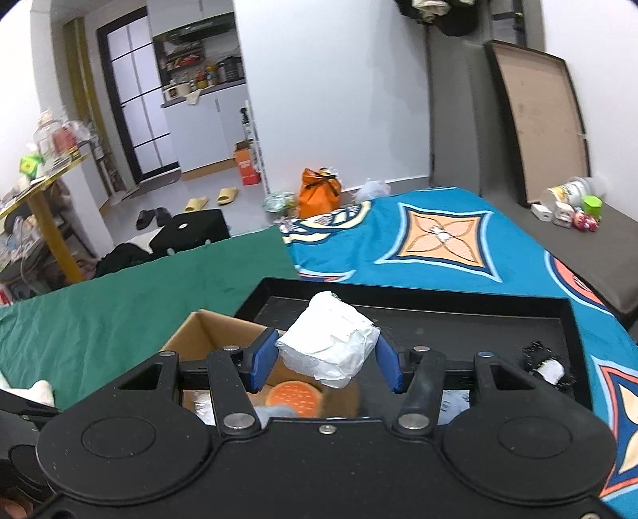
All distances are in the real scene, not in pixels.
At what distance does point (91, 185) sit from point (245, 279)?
8.998 feet

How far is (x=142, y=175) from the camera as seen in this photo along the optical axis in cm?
268.7

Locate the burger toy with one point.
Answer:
(295,399)

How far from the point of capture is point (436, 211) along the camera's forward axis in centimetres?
51.7

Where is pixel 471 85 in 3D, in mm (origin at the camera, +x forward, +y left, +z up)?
(516, -320, 393)

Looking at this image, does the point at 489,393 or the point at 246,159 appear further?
the point at 246,159

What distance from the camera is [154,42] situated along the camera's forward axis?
75.68 inches

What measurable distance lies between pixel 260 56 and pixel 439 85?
0.871 metres

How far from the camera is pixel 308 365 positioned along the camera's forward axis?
11.9 centimetres

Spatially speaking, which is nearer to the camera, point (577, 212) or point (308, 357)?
point (308, 357)

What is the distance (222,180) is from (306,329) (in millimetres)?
2324

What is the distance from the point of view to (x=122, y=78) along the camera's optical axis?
2041 mm

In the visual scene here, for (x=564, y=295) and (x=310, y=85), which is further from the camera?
(x=310, y=85)

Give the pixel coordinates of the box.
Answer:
(207, 331)

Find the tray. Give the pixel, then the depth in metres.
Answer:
[439,304], 0.331 metres

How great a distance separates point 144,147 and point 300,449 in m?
3.377

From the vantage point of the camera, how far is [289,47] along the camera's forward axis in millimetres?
1079

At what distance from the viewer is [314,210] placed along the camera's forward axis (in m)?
1.314

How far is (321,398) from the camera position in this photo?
0.176m

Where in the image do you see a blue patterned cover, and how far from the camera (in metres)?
[439, 240], 0.453 metres

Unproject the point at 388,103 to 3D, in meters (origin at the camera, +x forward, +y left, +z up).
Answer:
(1.324, -0.307, 0.804)

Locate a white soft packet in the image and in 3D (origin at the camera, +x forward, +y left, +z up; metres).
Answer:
(331,343), at (0.120, -0.002, -0.033)
